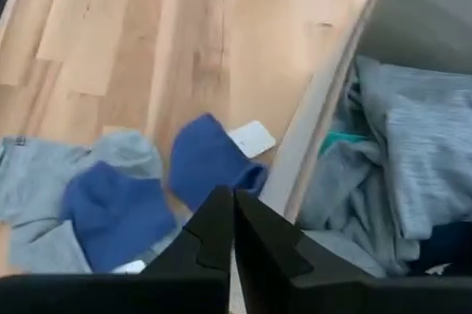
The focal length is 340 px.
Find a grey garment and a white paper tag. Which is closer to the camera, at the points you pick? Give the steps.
Grey garment: at (442, 162), depth ≈ 21.1 cm
White paper tag: at (252, 136), depth ≈ 37.2 cm
Compare the depths: 21.1 < 37.2
Answer: grey garment
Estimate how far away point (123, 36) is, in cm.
40.9
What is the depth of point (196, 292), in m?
0.035
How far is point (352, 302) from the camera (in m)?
0.040
